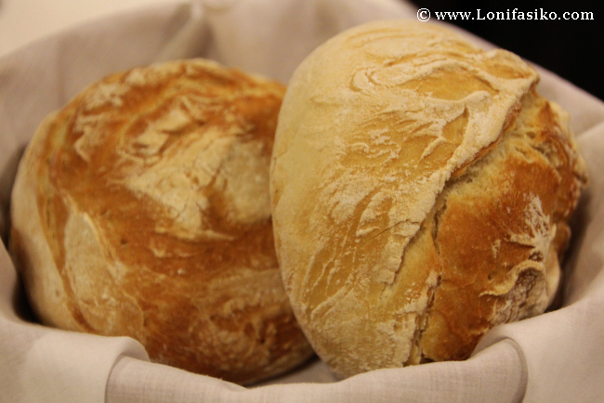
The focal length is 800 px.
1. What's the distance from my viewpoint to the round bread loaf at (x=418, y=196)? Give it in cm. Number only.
27.8
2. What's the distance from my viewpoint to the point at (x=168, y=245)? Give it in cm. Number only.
32.6
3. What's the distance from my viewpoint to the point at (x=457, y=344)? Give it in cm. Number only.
29.4
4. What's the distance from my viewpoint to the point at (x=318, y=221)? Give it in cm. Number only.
28.9
